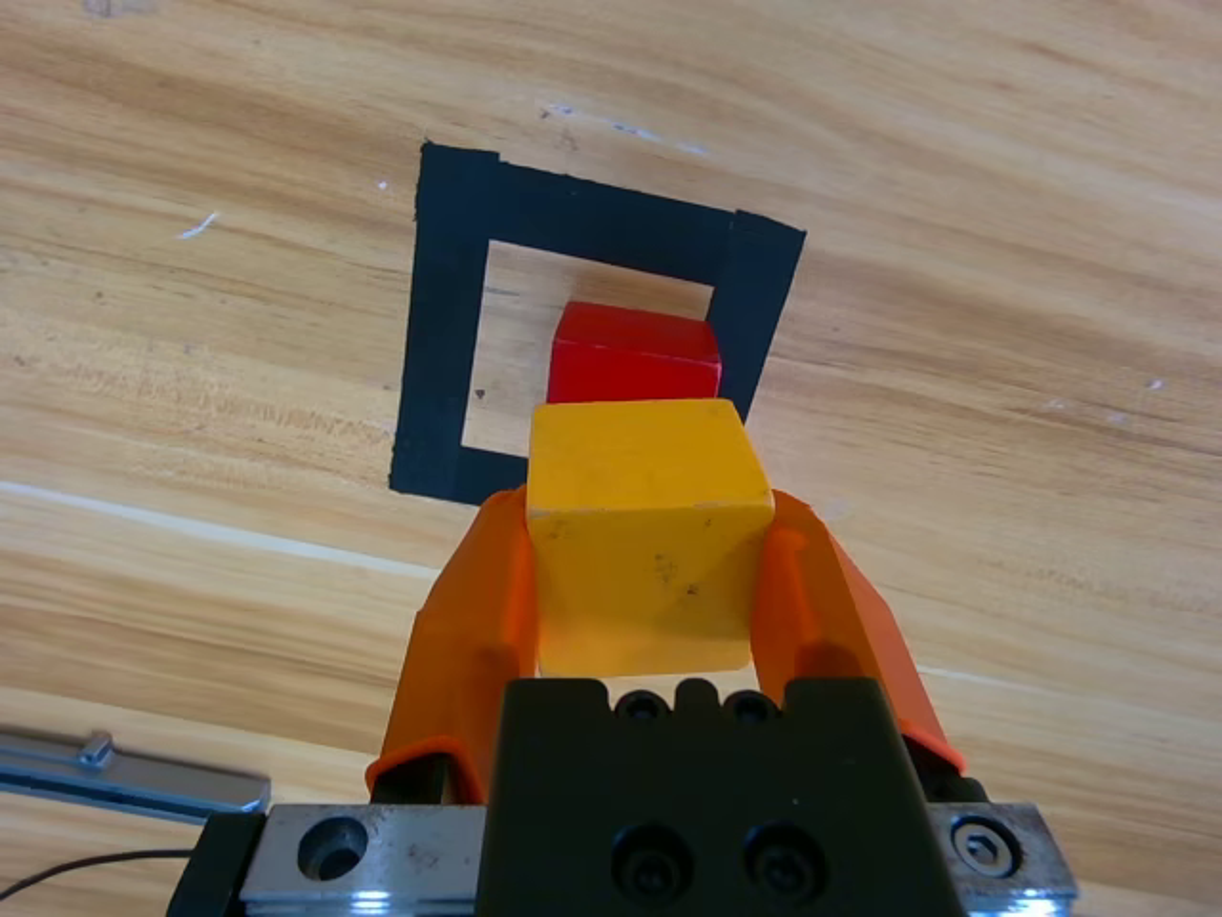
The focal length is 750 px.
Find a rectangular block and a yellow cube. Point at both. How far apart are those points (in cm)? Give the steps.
Rectangular block: pixel (613, 354), depth ~ 17.3 cm
Yellow cube: pixel (646, 491), depth ~ 12.6 cm
Difference across the image ~ 3.1 cm
Depth difference = 17.3 - 12.6 = 4.7 cm
Distance = sqrt(difference across the image**2 + depth difference**2) = sqrt(3.1**2 + 4.7**2) = 5.6 cm
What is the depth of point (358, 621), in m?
0.260
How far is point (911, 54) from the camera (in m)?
0.179
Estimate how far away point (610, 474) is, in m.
0.130
